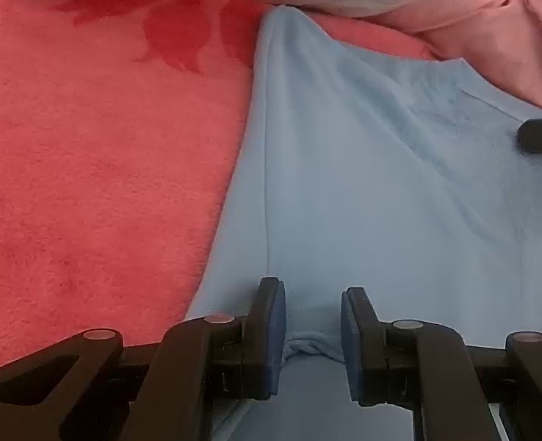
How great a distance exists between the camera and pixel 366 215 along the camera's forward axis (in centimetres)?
19.9

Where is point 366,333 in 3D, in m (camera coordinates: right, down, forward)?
(0.019, 0.023, 0.109)

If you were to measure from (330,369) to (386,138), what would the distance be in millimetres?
128

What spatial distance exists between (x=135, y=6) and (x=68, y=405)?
0.748 feet

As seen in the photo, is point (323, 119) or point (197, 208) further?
point (323, 119)

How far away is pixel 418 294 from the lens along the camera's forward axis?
178 mm

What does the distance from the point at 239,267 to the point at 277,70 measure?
115mm

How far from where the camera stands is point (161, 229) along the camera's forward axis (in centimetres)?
16.2

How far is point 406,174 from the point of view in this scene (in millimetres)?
229

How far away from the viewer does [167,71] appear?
22.7 cm

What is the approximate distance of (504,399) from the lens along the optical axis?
0.090m

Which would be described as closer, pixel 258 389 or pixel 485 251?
pixel 258 389

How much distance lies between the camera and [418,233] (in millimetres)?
204

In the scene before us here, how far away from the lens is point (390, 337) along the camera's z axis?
10.5 cm

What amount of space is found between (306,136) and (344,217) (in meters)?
0.041

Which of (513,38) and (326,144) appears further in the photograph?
(513,38)

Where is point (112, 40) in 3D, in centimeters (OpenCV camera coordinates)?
(-7.1, -7.8, 22.7)

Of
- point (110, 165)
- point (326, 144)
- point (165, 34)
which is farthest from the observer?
point (165, 34)

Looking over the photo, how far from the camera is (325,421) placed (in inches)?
5.20

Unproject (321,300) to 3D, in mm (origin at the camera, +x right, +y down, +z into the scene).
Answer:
(15, 24, 161)

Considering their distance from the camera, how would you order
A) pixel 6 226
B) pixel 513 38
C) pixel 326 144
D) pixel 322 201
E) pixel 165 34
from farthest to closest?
pixel 513 38, pixel 165 34, pixel 326 144, pixel 322 201, pixel 6 226

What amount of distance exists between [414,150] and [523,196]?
0.069 m

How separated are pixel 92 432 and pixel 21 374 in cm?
1.5
